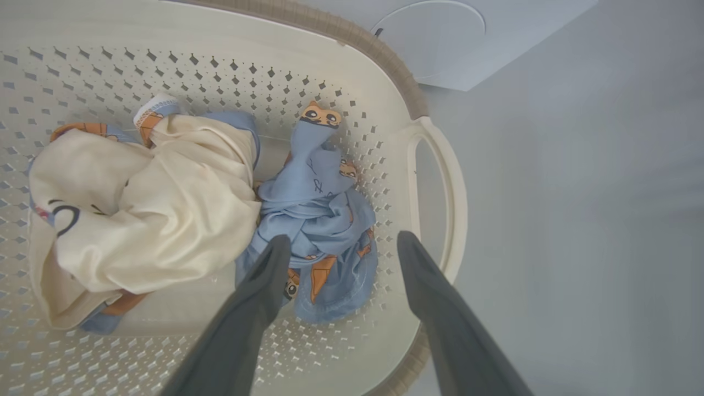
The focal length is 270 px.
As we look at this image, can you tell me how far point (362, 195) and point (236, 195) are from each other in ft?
0.290

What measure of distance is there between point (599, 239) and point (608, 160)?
137 millimetres

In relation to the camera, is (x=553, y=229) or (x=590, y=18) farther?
(x=590, y=18)

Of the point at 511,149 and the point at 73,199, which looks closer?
the point at 73,199

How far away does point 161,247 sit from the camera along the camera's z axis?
0.141 m

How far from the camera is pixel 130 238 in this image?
132mm

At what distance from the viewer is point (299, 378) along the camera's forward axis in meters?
0.160

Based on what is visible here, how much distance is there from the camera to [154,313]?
0.204m

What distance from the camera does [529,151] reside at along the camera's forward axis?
1.194 ft

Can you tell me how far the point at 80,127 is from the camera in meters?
0.173

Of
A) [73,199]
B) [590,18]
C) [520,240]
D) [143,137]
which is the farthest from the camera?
[590,18]

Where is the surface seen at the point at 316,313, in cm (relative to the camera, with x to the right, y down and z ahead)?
(-2.5, 8.6, 19.5)

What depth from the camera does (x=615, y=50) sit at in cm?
48.7

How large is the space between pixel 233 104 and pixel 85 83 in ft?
0.286

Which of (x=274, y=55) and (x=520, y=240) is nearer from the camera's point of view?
(x=274, y=55)

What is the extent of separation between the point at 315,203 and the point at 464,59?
8.34 inches

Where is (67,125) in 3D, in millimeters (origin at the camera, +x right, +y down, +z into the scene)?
(-189, -46, 171)

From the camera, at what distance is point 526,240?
1.106 feet

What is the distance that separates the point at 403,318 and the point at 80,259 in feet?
0.555

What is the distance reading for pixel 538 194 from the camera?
357 mm

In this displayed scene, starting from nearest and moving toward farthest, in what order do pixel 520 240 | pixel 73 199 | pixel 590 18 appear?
pixel 73 199, pixel 520 240, pixel 590 18

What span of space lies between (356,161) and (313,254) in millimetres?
82

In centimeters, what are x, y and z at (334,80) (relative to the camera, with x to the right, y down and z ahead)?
(-1.1, -7.4, 17.7)
